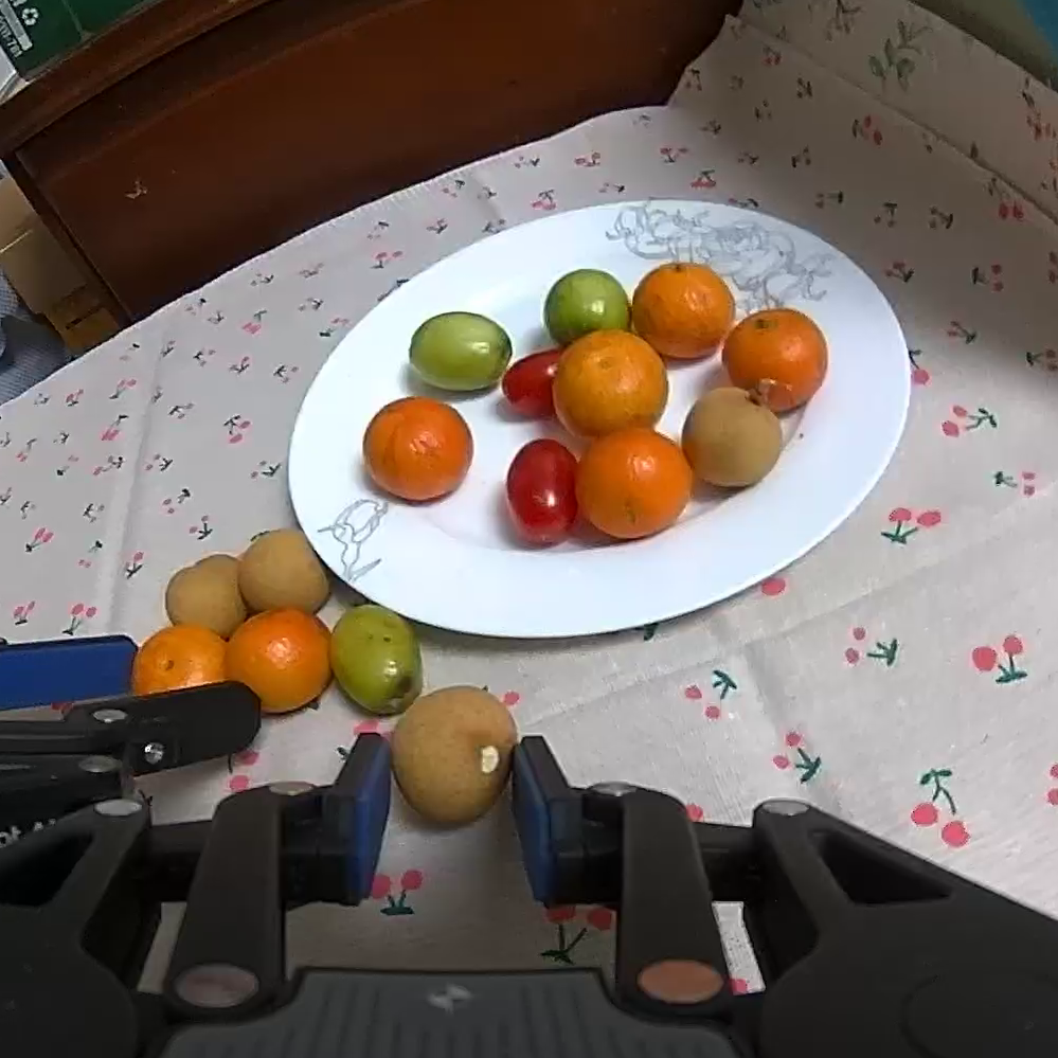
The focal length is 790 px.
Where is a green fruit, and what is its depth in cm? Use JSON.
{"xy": [460, 351], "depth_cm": 25.6}
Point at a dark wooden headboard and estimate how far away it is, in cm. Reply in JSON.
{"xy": [454, 20], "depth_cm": 34.5}
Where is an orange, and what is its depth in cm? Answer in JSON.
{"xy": [777, 351], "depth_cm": 19.9}
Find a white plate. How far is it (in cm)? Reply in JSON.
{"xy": [448, 566], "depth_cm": 21.7}
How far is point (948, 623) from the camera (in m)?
0.160
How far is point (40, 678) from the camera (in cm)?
20.0
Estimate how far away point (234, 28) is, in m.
0.339
